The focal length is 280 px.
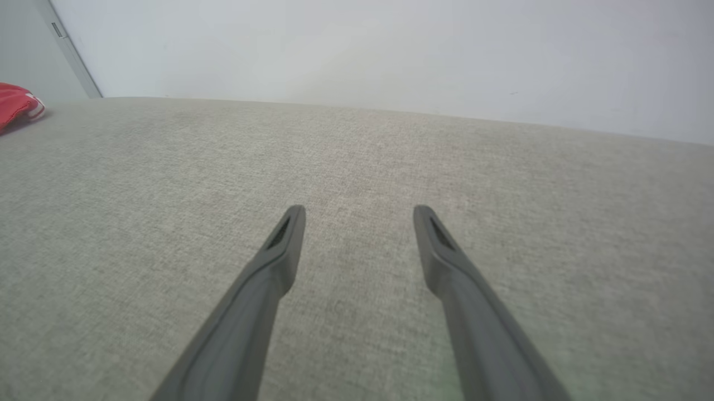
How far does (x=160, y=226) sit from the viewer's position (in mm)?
142

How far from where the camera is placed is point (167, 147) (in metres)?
0.222

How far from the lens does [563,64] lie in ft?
1.181

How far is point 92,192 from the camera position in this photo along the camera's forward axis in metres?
0.173

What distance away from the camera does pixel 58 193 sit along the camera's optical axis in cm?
17.4

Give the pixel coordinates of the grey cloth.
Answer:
(167,184)

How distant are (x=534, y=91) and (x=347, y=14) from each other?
0.304 metres

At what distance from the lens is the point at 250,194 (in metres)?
0.160

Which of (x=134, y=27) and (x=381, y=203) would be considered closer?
(x=381, y=203)

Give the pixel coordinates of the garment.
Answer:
[15,106]

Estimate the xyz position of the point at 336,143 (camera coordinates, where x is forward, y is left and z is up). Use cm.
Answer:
(21.1, 1.4, 4.2)

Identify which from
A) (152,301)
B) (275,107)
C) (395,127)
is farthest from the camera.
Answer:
(275,107)

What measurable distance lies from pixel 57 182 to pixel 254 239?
0.179 m

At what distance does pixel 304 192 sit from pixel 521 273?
0.115 metres

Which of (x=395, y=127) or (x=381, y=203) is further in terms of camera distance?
(x=395, y=127)

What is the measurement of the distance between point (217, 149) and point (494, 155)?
0.681 feet

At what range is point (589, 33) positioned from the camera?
0.331 m

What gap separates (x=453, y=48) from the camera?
393mm

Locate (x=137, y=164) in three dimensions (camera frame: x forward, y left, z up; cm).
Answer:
(20.0, 16.4, 2.5)
